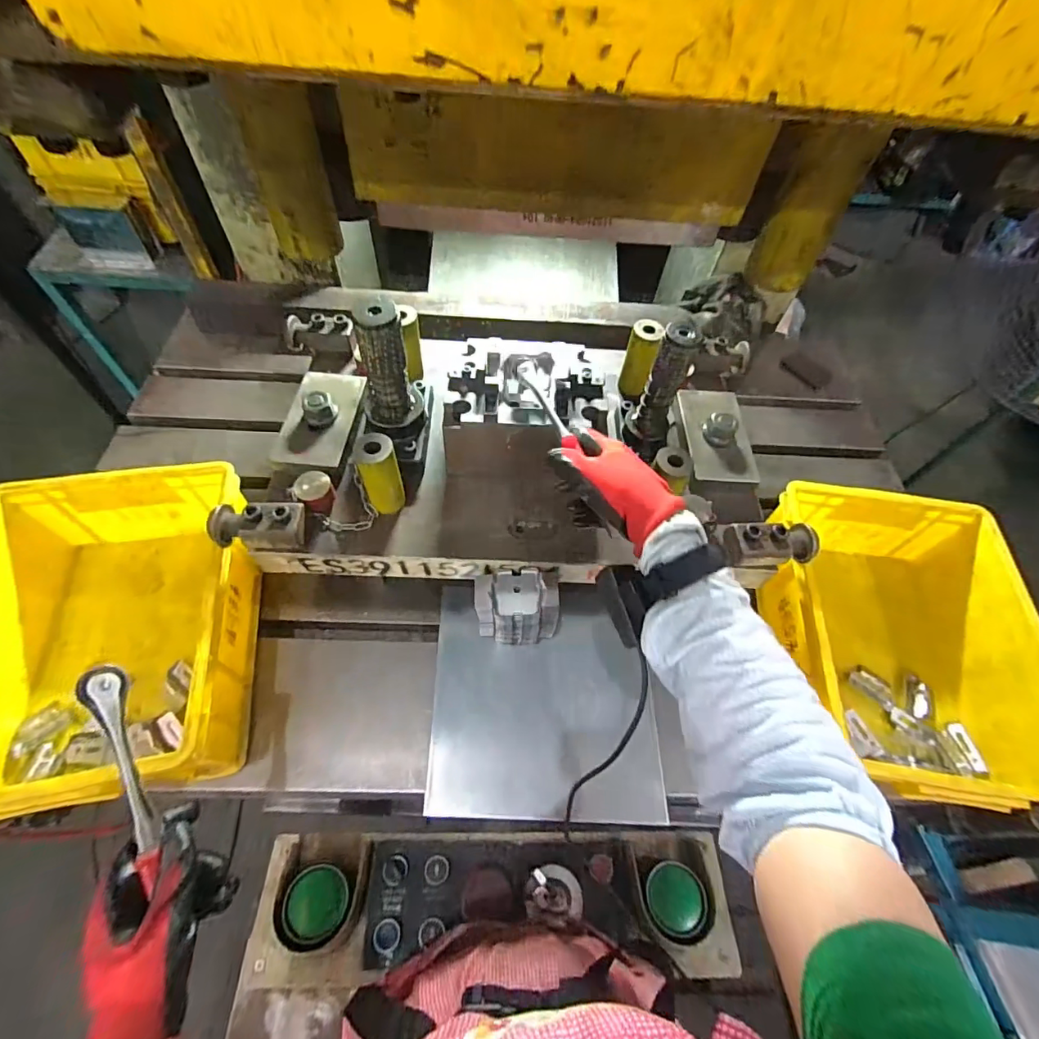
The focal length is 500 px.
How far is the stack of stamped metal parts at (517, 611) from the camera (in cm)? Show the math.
Edges: (474, 606), (560, 606)
Actual size ≈ 10.2 cm
Apparent size = 560 - 474 = 86 px
Distance = focal length · actual size / apparent size = 500 · 10.2 / 86 = 59.3 cm
